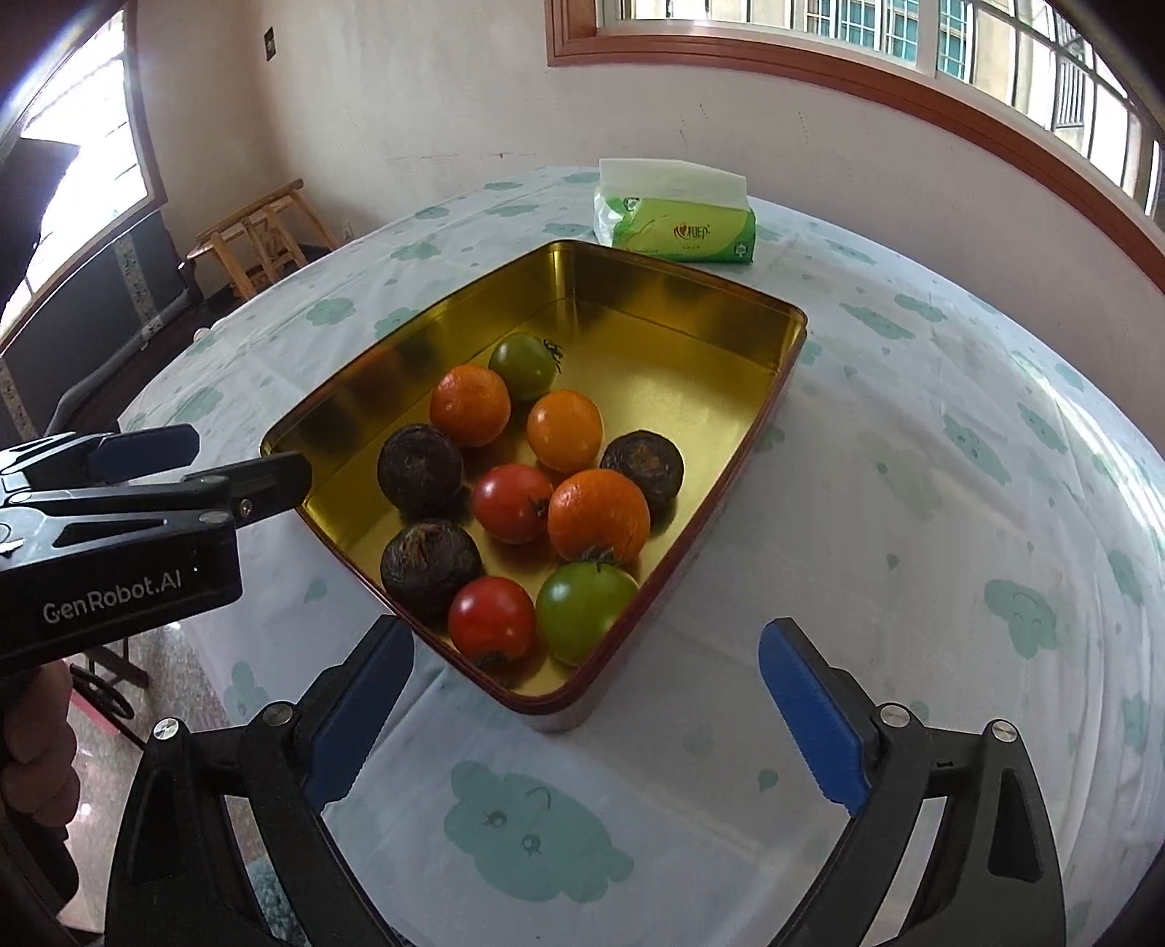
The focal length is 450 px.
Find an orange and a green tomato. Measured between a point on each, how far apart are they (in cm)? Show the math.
Orange: at (471, 399), depth ≈ 19.7 cm
Green tomato: at (584, 596), depth ≈ 13.6 cm
Gap across the image ≈ 9.1 cm
Depth gap = 19.7 - 13.6 = 6.1 cm
Total distance = √(gap across the image² + depth gap²) = √(9.1² + 6.1²) = 11.0 cm
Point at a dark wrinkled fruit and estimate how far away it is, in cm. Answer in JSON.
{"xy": [419, 468], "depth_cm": 18.3}
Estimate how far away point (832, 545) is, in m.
0.181
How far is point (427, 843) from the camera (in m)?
0.114
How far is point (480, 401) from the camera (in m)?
0.198
